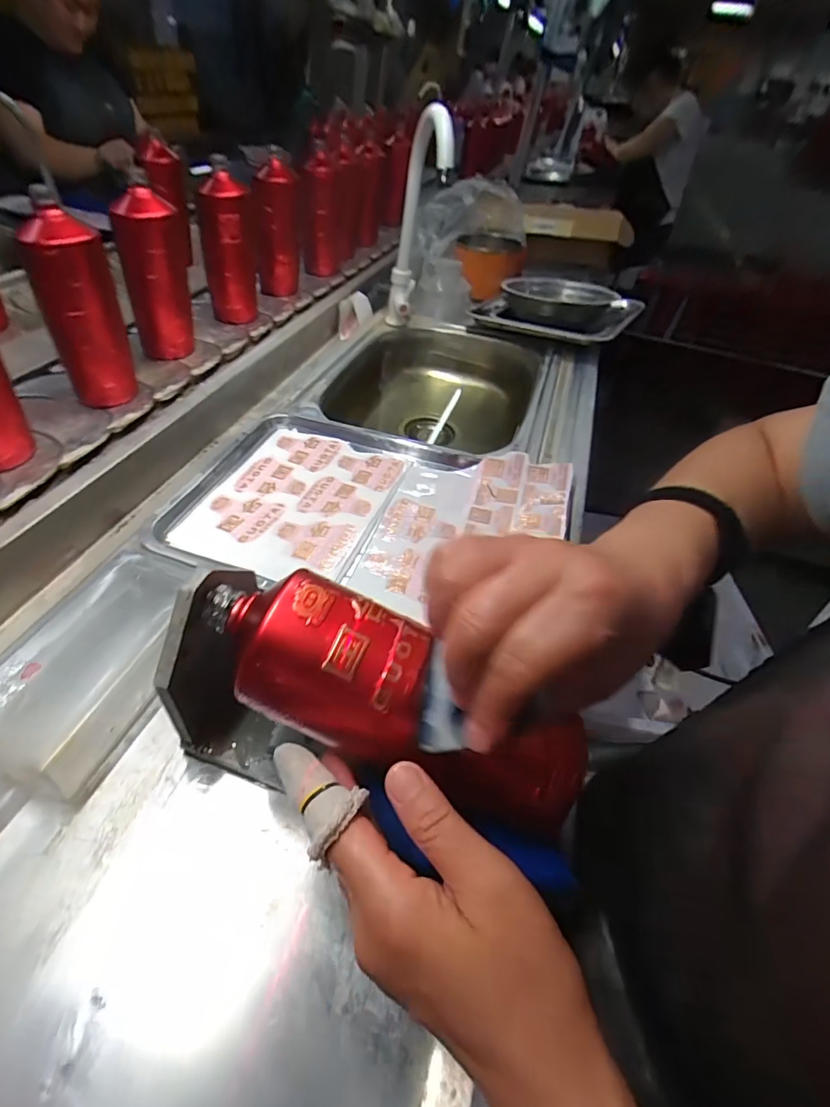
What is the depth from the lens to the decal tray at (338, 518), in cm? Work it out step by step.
Edge pixels: (201, 481), (563, 537)
Actual size parallel to the image plane ≈ 38.7 cm
Size in pixels = √((563 - 201)² + (537 - 481)²) = 366 px
Focal length ≈ 490 px
Depth = focal length × actual size / size in pixels = 490 × 38.7 / 366 = 51.8 cm
